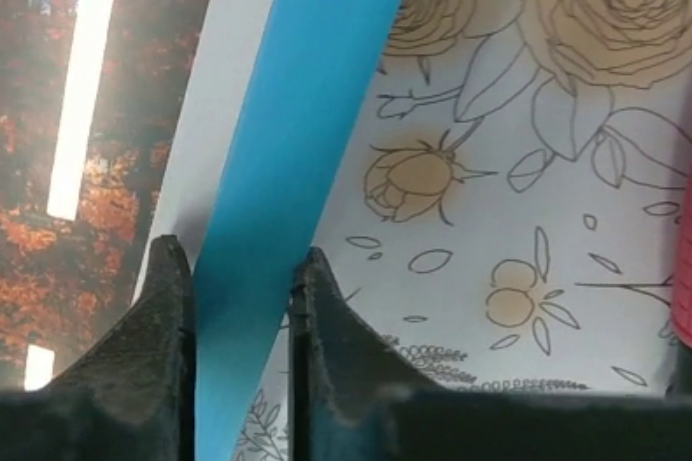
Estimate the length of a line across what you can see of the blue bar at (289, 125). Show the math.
Physical size ≈ 1.9 cm
Edge pixels: (242, 108), (344, 145)
Size in the image = √((344 - 242)² + (145 - 108)²) = 109 px
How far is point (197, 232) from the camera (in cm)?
15.9
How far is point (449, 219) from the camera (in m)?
0.149
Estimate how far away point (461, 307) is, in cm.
15.7
